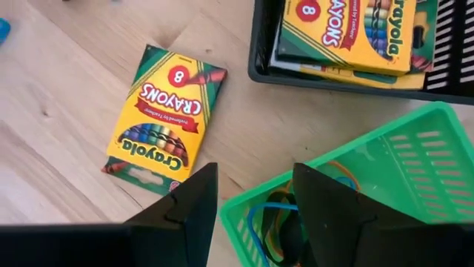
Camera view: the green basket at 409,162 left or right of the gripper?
Right.
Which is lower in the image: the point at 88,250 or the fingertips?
The point at 88,250.
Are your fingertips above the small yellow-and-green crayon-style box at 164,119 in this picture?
No.
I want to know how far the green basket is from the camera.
18 centimeters.
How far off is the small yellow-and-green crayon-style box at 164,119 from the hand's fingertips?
11 centimeters.
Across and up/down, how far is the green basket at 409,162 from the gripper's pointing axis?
12 centimeters right, 3 centimeters down.
